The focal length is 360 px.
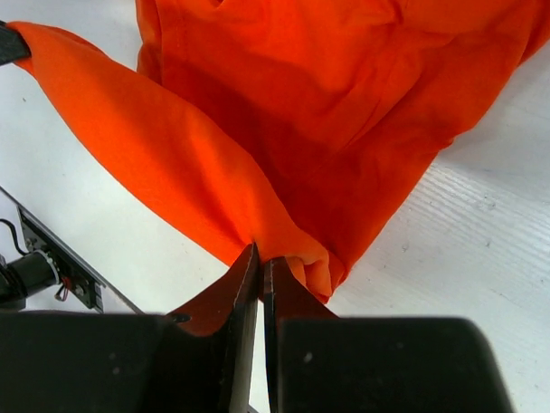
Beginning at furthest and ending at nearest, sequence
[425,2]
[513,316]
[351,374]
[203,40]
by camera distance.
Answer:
[203,40]
[513,316]
[425,2]
[351,374]

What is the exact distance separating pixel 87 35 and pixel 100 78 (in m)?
0.195

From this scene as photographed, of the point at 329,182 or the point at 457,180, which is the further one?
the point at 329,182

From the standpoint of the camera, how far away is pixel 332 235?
0.761ft

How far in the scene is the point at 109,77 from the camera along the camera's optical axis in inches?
7.29

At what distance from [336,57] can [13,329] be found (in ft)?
0.623

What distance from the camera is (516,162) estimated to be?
0.174 meters

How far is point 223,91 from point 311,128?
0.233 feet

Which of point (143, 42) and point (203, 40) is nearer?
point (203, 40)

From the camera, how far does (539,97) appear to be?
160 mm

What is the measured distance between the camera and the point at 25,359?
3.0 centimetres

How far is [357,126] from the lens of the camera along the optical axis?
0.200m

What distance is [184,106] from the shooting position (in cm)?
17.6

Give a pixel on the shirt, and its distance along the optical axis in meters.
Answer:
(351,90), 0.196 meters

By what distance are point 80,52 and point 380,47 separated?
0.160m

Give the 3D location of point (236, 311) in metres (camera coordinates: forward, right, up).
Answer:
(0.079, -0.009, -0.023)

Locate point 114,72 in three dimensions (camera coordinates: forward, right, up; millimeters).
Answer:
(186, -84, 70)

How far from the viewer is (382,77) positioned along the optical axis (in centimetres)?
18.2
